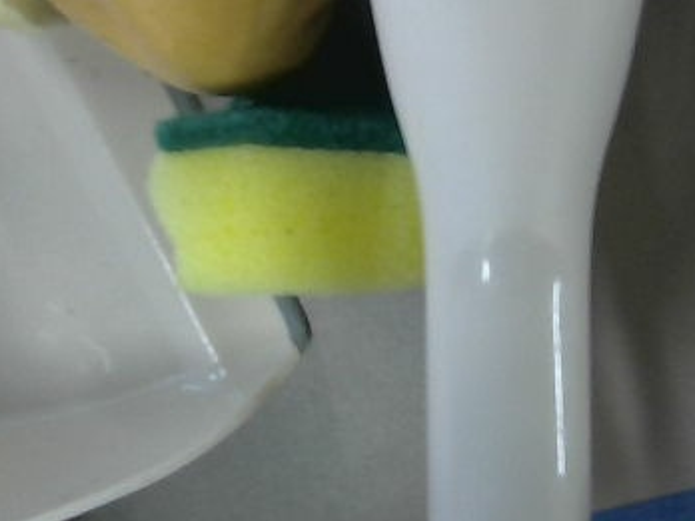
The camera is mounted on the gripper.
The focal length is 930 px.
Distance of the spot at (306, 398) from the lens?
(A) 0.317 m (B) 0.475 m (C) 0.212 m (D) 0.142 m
C
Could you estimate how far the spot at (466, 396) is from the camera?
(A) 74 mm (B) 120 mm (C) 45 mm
B
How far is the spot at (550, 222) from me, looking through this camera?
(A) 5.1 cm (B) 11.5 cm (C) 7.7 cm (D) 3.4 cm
B
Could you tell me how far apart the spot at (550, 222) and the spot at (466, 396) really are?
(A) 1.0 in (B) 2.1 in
A
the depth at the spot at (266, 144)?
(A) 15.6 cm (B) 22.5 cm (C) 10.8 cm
A
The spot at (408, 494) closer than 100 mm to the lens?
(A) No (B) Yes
A
